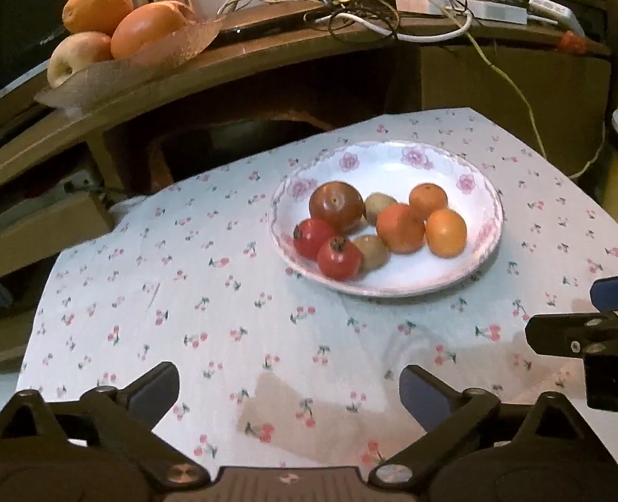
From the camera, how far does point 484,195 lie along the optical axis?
0.26m

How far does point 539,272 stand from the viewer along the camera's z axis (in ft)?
0.76

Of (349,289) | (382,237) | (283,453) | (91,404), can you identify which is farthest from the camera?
(382,237)

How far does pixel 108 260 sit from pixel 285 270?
0.19 metres

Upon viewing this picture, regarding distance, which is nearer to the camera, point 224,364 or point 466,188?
point 224,364

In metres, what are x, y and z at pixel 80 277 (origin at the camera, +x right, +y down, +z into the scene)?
(-0.236, 0.023, 0.315)

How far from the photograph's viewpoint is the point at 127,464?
0.05 metres

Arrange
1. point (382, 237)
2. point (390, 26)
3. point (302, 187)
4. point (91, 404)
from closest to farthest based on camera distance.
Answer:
point (91, 404) < point (382, 237) < point (302, 187) < point (390, 26)

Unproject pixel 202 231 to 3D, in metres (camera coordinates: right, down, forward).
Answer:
(-0.102, -0.020, 0.333)

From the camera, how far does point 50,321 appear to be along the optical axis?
10.81 inches

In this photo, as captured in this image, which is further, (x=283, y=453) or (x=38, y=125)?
(x=38, y=125)

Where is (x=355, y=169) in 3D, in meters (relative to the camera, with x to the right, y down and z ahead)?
(0.045, -0.078, 0.332)

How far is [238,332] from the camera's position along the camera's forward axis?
0.24m

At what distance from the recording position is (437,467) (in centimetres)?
6.0

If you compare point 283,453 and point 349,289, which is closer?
point 283,453

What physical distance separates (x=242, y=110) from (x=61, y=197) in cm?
25.8

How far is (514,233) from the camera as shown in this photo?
0.27 m

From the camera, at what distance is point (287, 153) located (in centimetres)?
40.7

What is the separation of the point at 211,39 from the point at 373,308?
342 mm

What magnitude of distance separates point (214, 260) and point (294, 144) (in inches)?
7.60

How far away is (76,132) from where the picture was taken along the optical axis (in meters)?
0.30

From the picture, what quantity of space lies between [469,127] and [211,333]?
1.225 ft

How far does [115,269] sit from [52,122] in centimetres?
22.8
